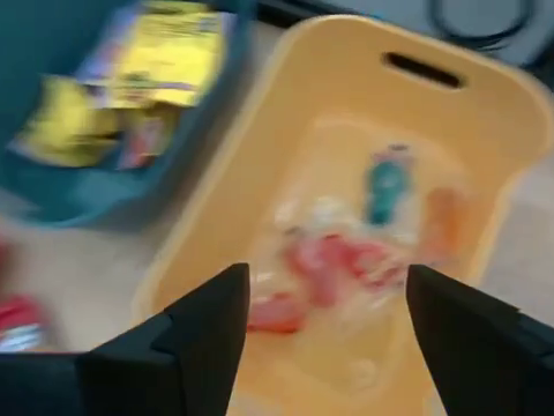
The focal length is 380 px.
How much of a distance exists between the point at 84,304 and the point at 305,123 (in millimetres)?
192

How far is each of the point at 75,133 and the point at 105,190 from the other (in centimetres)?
4.2

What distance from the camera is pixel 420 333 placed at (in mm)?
94

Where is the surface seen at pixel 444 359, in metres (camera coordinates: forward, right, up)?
(0.082, 0.038, -0.035)

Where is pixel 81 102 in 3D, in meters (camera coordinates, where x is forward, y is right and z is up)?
(0.241, -0.124, 0.067)

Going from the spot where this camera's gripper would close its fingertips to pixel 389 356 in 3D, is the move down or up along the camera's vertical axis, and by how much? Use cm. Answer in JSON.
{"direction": "down", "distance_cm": 6.9}

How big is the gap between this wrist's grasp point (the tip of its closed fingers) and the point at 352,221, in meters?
0.138

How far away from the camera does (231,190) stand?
0.198 metres

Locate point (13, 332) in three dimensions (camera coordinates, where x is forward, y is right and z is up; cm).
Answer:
(24.0, -16.6, -7.8)

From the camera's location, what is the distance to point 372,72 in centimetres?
22.4

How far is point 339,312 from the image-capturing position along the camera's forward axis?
229 mm

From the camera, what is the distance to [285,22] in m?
0.291

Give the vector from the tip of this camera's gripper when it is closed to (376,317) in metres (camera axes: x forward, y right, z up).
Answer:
(0.116, 0.045, -0.047)

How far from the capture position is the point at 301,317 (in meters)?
0.230

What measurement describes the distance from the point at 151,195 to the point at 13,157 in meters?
0.119

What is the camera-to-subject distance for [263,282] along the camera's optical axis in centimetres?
23.9

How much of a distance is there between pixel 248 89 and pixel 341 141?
8.2cm

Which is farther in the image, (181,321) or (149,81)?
(149,81)

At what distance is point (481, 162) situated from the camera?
0.718ft

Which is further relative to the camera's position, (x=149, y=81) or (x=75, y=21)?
(x=75, y=21)

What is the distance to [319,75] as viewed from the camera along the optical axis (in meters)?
0.230

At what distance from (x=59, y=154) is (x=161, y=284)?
0.470ft

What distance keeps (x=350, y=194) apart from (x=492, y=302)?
17.4cm

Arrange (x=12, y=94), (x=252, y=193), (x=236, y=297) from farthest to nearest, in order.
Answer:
(x=12, y=94), (x=252, y=193), (x=236, y=297)

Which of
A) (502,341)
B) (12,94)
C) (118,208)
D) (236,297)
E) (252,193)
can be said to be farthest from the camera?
(12,94)

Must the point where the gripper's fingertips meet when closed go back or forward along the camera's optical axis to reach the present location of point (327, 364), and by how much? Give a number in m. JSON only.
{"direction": "forward", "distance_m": 0.114}

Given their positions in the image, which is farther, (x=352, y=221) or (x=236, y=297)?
(x=352, y=221)
